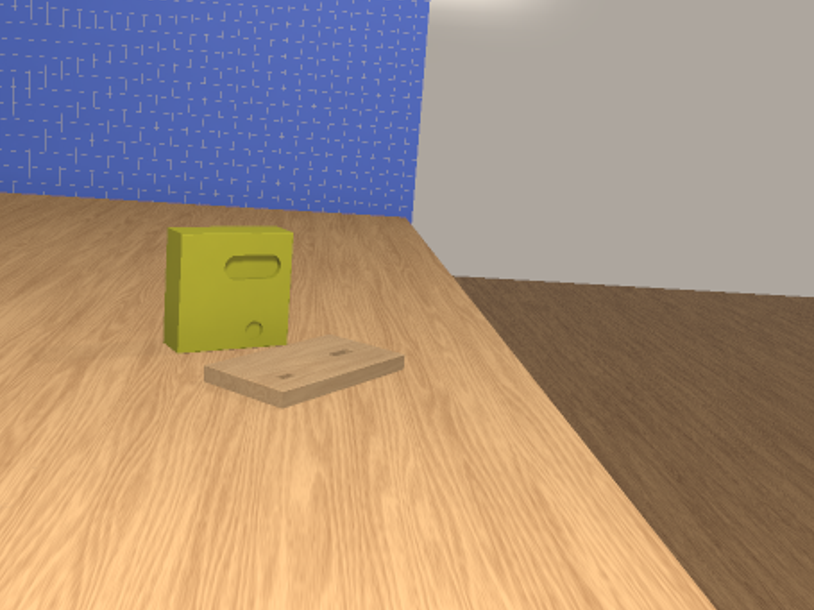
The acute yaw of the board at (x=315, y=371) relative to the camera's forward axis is 34 degrees.
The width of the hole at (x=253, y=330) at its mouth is 1.5 cm.
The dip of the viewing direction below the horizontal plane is 13 degrees.
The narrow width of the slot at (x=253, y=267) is 2.0 cm.
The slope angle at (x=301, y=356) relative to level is 0 degrees.
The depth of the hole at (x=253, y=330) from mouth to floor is 0.3 cm.
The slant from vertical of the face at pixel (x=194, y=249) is 0 degrees.
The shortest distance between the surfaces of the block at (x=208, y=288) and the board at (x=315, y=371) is 2.7 cm.
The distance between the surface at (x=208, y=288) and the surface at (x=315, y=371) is 12.1 cm.
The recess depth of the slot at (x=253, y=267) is 0.6 cm.
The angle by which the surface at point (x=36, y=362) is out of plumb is 90 degrees.
